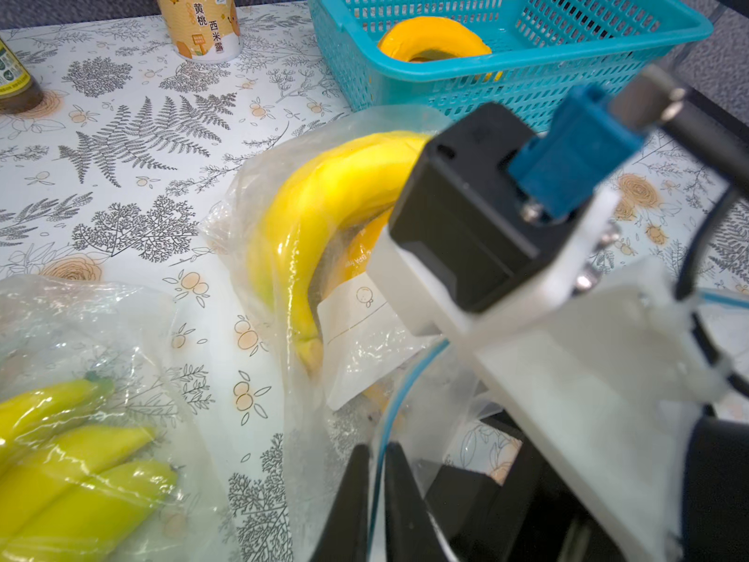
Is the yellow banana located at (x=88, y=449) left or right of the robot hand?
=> left
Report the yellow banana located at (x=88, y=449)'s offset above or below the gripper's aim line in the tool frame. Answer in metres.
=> 0.045 metres down
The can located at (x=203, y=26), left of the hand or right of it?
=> left
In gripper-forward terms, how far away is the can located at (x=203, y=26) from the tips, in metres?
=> 0.327 metres
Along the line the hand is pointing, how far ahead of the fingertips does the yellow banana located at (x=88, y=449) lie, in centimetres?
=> 3.5 centimetres
